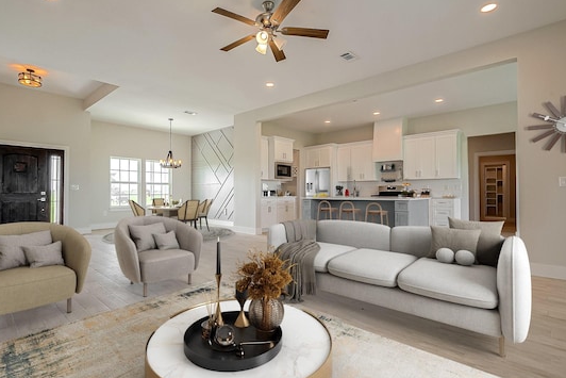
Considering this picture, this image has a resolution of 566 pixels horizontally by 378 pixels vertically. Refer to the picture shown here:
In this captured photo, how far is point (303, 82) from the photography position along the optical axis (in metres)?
5.24

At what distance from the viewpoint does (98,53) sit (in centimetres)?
399

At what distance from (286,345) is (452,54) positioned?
4528 mm

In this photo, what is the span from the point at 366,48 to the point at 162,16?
2658 mm

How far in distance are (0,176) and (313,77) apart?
6782 mm

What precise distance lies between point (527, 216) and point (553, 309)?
139 centimetres

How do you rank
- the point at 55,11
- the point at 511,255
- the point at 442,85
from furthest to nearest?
the point at 442,85, the point at 55,11, the point at 511,255

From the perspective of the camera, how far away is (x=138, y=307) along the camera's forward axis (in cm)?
255

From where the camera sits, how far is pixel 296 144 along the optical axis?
9.23 meters

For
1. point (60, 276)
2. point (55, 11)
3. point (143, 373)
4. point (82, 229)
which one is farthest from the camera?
point (82, 229)

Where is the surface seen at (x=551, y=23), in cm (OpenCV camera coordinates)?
(316, -196, 365)

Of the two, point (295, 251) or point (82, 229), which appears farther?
point (82, 229)

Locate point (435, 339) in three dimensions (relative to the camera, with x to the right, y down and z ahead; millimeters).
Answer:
(1123, 1118, 2225)

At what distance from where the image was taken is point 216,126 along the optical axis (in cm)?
875

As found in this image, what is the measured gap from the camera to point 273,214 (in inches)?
306

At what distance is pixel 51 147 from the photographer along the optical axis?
6241 millimetres

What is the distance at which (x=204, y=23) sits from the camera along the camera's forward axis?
10.9ft

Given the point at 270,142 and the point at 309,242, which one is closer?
the point at 309,242

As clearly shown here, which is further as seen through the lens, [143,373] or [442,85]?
[442,85]

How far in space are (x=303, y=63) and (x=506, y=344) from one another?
3999 mm

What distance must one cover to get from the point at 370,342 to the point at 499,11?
370cm

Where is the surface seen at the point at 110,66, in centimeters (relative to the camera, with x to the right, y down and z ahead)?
(-281, -198, 442)

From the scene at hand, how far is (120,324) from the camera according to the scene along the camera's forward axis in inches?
87.3
